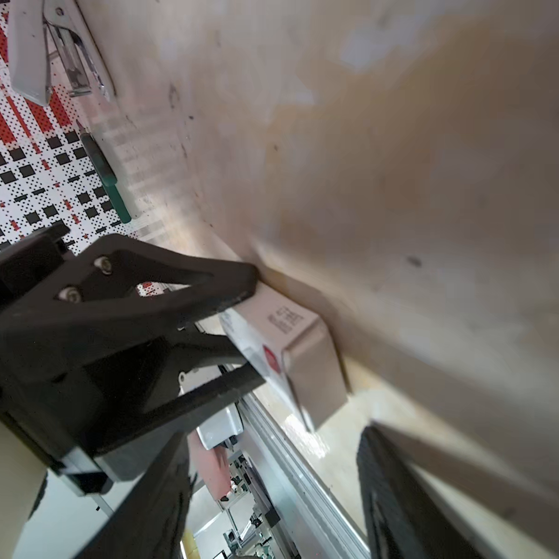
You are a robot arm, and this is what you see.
**Question:** Suppose a robot must pull the stapler, not push it, so it ends up further off-centre in the image. Which side of the stapler should the gripper hold, left or right?
**Answer:** left

**Question:** Is the statement 'the stapler is to the left of the gripper, as the camera sees it' false or true?
**Answer:** true

